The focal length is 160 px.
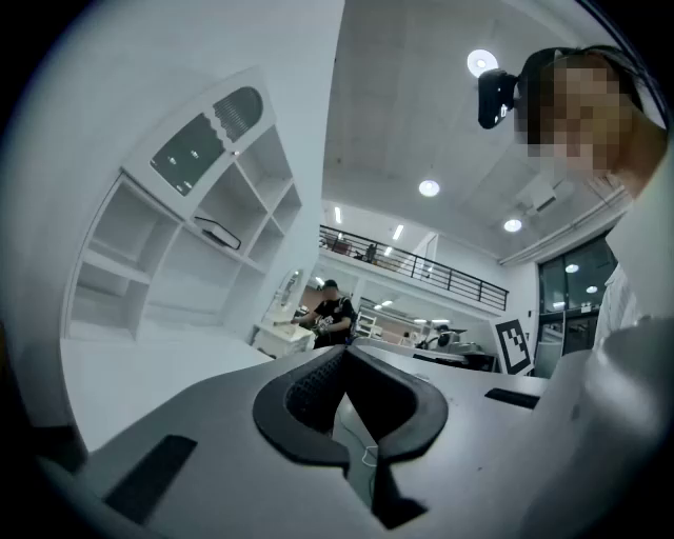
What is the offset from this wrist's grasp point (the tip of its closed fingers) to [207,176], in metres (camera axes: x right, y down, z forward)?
(-0.505, -0.398, 0.331)

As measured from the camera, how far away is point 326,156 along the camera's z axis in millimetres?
4626

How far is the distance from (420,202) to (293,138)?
4.859 m

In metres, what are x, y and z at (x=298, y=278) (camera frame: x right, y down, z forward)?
(-0.646, 0.145, 2.341)

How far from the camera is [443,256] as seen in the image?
183.25 inches

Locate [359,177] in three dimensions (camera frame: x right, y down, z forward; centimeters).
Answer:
(60.8, -311.3, 497.7)

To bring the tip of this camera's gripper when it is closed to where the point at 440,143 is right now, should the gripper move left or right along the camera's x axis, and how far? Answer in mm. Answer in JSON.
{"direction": "right", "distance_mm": 2422}

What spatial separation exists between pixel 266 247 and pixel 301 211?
1.386 ft

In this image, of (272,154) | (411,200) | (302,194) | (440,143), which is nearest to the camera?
(272,154)

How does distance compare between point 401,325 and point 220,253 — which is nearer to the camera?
point 220,253

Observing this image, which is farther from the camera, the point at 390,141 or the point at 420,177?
the point at 420,177

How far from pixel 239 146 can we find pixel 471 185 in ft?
18.198

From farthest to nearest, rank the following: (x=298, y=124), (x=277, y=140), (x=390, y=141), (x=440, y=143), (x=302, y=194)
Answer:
1. (x=390, y=141)
2. (x=440, y=143)
3. (x=302, y=194)
4. (x=298, y=124)
5. (x=277, y=140)

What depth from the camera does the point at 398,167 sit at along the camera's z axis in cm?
421.0

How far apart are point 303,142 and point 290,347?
2088mm

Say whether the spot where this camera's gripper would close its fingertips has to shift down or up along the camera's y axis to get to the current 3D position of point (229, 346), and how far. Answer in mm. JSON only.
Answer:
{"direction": "down", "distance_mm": 418}

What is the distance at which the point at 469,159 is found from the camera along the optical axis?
9.598 feet

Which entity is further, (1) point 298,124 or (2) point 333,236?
(2) point 333,236

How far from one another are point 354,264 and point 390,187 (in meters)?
2.915

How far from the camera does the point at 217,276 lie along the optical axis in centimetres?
92.3

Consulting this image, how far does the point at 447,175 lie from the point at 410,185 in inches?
51.64

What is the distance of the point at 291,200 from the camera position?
1.201 m

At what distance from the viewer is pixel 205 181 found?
1.452 ft

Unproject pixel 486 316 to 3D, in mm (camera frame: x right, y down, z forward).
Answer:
(4131, 1367, 3558)

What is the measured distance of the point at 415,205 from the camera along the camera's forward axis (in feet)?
15.569

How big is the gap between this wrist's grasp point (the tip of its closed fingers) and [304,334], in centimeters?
219.8

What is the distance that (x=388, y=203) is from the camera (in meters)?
4.830
